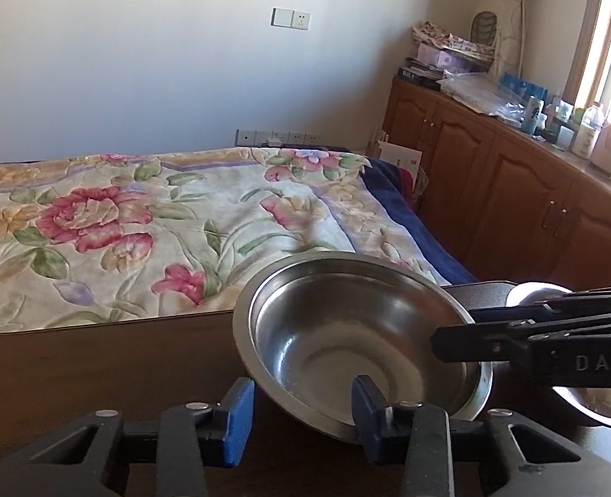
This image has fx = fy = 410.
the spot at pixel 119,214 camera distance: 0.808 m.
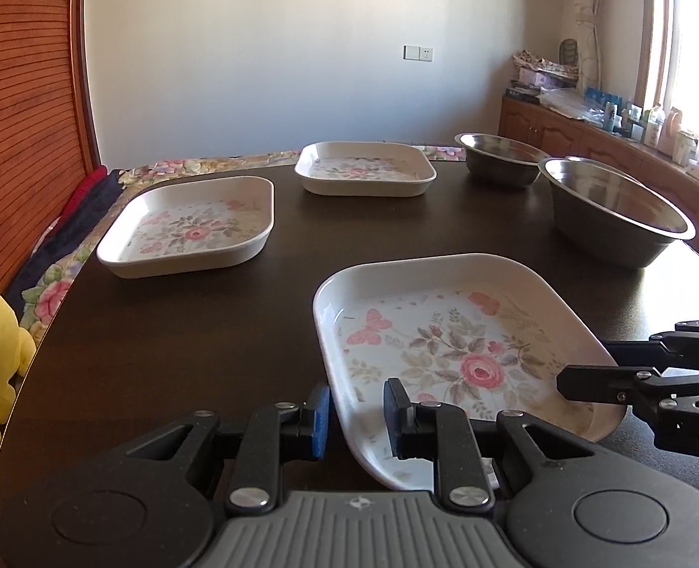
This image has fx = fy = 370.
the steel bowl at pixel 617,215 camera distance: 0.225 m.
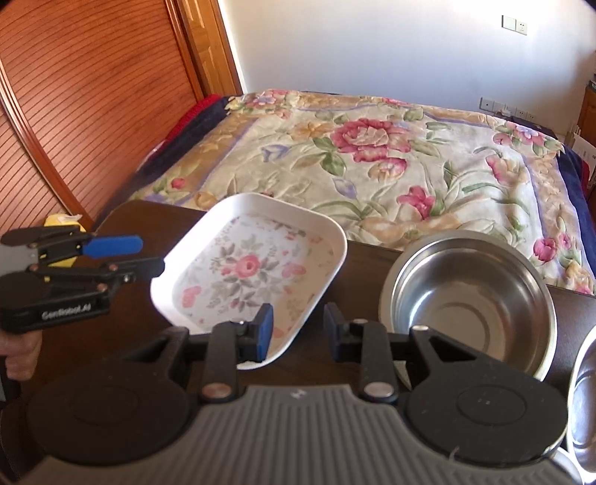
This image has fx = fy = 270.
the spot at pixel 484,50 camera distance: 1.011 m.
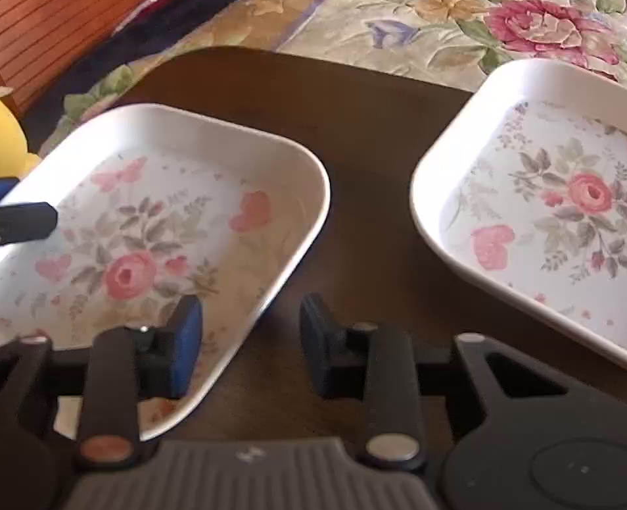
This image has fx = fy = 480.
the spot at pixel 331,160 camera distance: 0.215 m.
